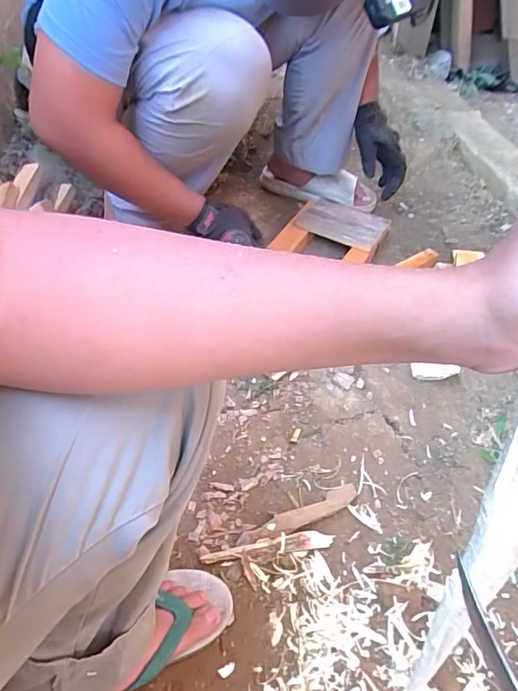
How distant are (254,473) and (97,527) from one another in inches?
18.32

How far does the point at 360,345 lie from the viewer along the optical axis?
236mm

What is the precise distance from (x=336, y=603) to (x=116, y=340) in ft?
1.734

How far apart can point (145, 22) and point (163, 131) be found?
0.133 m

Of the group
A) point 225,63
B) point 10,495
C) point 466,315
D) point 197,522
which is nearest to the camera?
point 466,315

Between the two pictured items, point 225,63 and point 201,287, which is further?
point 225,63

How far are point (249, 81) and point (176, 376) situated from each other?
497 millimetres

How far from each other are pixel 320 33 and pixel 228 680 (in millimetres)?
935

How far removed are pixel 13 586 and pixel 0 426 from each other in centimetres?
9.6

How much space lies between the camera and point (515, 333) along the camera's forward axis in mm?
208

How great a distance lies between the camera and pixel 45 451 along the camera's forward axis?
0.895 feet

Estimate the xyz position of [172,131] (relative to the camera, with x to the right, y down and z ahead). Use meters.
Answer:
(-0.124, -0.308, 0.688)

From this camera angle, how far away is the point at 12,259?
0.755 feet

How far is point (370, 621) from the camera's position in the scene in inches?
23.40

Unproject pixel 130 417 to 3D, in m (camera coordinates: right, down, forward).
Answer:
(-0.076, 0.042, 0.281)

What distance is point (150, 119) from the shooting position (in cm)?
69.1

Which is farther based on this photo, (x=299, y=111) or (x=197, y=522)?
(x=299, y=111)

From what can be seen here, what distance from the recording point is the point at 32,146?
1.294 meters

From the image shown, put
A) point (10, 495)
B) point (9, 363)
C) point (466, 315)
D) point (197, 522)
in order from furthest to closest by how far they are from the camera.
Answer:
1. point (197, 522)
2. point (10, 495)
3. point (9, 363)
4. point (466, 315)

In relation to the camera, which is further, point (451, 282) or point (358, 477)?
point (358, 477)

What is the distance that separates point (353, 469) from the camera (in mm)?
745

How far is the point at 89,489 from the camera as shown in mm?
281

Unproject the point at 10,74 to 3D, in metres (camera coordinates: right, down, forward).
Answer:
(-0.654, -0.714, 1.258)
